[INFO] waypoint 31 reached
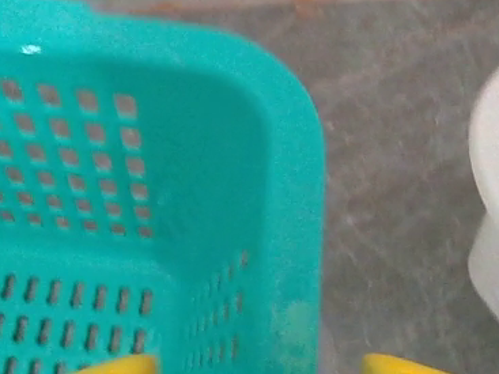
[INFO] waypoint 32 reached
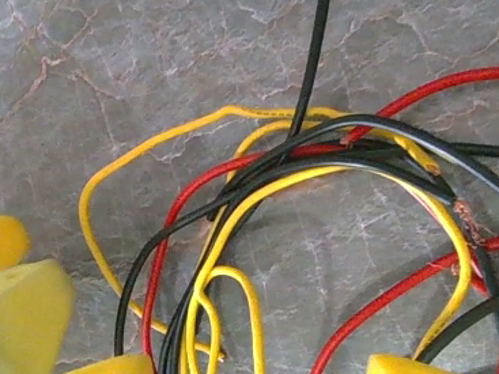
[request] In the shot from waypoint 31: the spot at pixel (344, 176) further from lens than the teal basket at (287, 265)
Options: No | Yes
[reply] Yes
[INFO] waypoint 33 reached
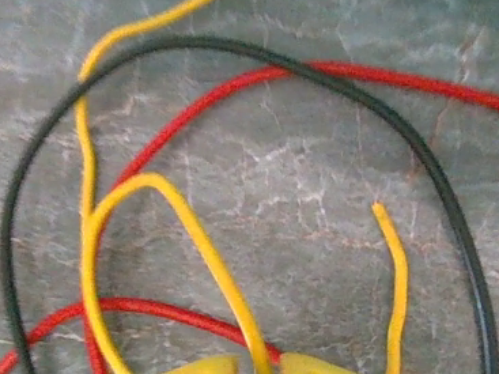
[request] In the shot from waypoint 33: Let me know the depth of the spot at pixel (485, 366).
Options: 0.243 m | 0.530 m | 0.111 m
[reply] 0.111 m
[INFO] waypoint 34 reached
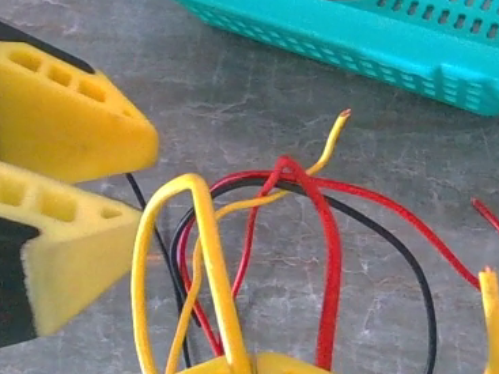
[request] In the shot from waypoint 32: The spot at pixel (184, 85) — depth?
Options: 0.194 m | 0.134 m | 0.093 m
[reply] 0.194 m
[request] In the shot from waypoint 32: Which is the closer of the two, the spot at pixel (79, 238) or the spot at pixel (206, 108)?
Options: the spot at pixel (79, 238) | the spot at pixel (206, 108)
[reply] the spot at pixel (206, 108)
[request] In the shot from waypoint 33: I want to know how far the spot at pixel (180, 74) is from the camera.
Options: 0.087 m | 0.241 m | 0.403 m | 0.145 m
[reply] 0.145 m
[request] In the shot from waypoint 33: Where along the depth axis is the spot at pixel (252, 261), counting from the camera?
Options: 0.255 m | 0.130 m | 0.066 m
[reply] 0.130 m
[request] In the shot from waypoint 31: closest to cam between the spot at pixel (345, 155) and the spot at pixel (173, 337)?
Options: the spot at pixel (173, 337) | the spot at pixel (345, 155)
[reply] the spot at pixel (173, 337)
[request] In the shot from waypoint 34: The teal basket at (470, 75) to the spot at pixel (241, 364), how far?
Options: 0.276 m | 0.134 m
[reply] 0.134 m
